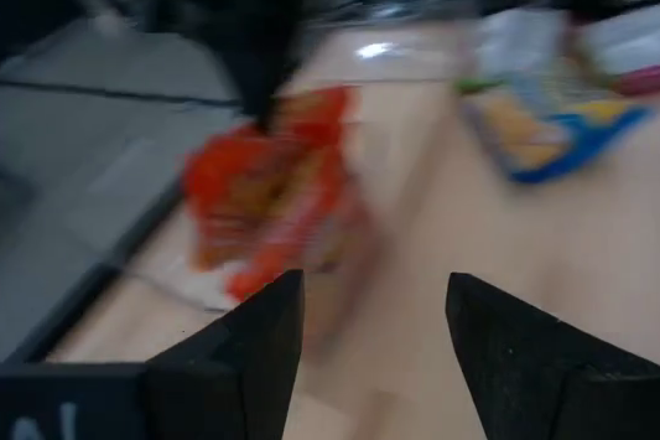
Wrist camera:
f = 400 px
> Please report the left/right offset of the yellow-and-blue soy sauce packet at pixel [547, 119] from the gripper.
right by 0.168 m
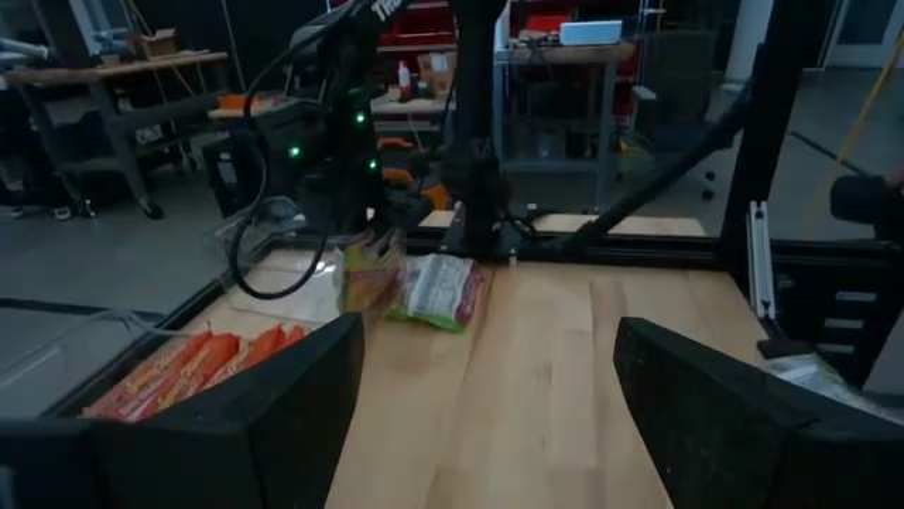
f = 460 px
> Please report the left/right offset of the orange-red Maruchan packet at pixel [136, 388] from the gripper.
left by 0.259 m
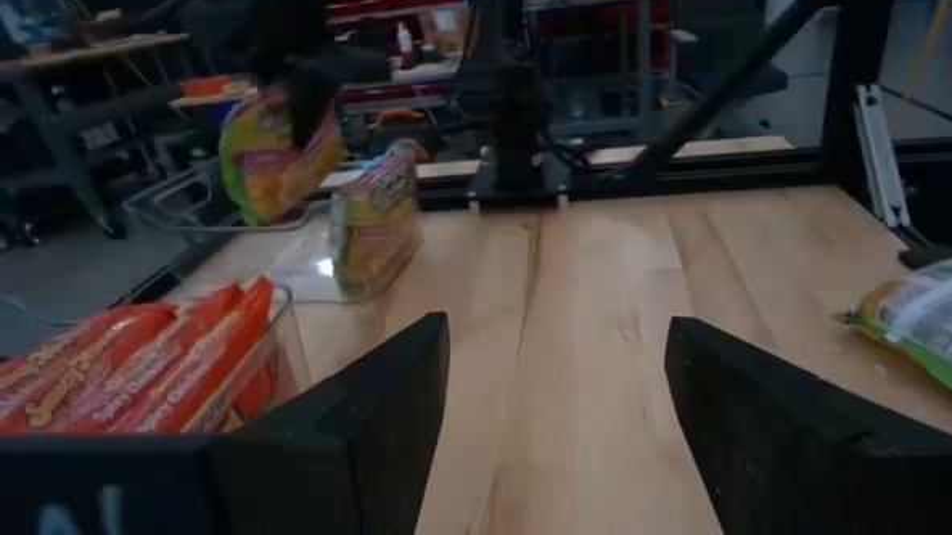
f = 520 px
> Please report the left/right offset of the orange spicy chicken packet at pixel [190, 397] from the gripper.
left by 0.151 m
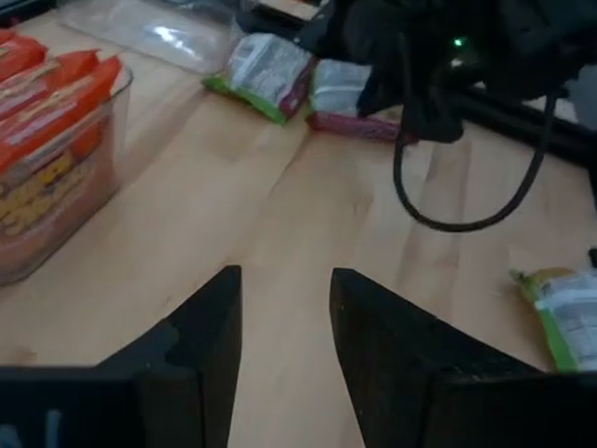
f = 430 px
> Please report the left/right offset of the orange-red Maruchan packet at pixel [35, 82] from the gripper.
left by 0.153 m
